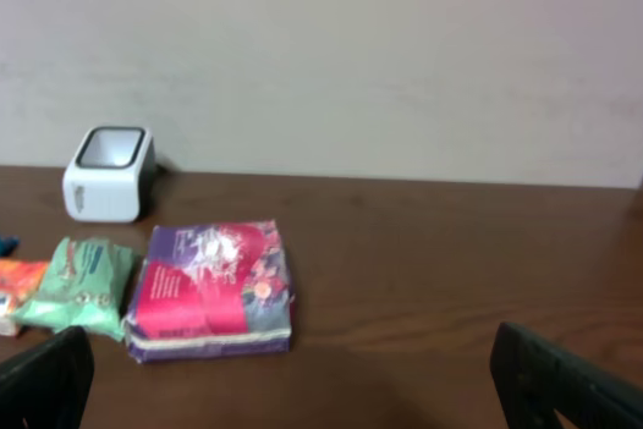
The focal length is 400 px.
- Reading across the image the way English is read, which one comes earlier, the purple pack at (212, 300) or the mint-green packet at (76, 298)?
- the mint-green packet
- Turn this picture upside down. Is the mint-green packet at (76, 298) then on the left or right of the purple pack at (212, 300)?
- right
